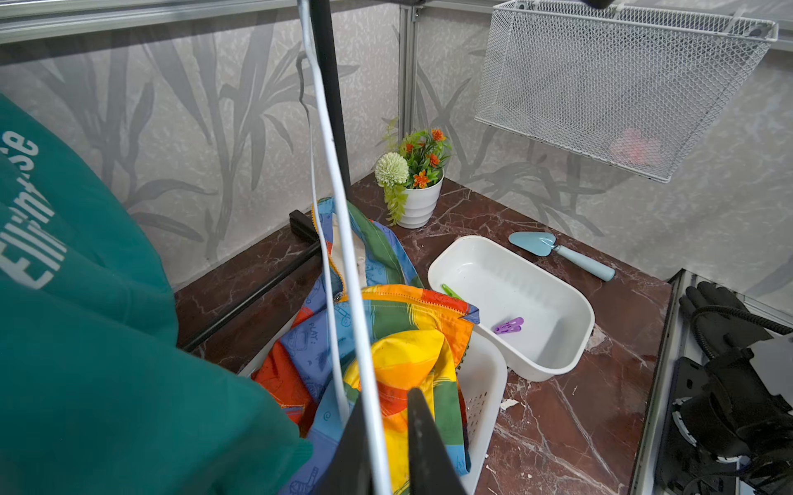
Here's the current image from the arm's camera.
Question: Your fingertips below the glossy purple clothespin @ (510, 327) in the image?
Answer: Yes.

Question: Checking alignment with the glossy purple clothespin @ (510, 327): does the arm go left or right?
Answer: Right.

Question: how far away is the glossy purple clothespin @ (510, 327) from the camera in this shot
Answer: 463 millimetres.

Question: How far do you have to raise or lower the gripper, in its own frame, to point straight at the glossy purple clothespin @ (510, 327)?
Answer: Down 234 millimetres.

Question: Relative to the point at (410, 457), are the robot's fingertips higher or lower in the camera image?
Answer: Higher.

